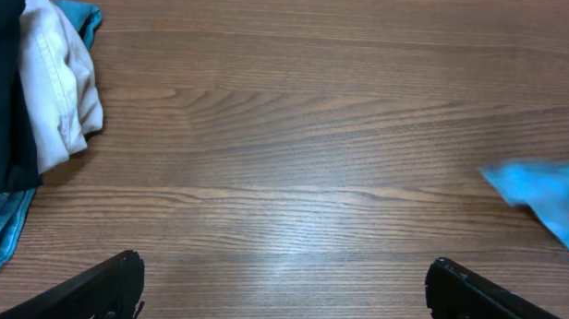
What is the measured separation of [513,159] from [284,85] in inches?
12.14

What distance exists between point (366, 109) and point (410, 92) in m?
0.071

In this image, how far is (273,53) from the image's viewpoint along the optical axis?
1.303 feet

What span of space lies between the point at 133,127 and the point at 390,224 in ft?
1.017

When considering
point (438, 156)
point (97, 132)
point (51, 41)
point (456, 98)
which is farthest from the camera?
point (456, 98)

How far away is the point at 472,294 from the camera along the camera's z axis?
0.073 m

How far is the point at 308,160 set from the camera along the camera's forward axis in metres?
0.350

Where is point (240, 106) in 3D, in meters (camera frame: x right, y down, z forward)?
(-0.053, -0.064, 0.365)

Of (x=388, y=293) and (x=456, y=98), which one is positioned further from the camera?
(x=456, y=98)

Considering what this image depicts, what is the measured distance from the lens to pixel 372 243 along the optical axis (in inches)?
12.77

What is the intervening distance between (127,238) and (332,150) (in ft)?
0.790

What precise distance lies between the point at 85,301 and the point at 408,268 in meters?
0.319

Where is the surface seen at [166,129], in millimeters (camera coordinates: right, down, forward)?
(-135, -34, 345)

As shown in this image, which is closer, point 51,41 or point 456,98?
point 51,41

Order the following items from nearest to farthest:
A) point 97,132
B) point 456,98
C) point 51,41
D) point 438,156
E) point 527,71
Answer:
point 51,41 → point 97,132 → point 438,156 → point 456,98 → point 527,71

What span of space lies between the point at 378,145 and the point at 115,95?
319 millimetres

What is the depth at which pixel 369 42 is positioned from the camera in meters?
0.420

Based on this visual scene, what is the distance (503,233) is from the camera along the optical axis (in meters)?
0.344

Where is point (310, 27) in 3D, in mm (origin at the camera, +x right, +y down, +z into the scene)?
(37, -185, 418)

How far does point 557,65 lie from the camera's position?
44.2cm

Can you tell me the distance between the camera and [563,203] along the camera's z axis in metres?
0.358

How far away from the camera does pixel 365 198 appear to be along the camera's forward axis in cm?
34.1

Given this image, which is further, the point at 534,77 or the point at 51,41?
the point at 534,77
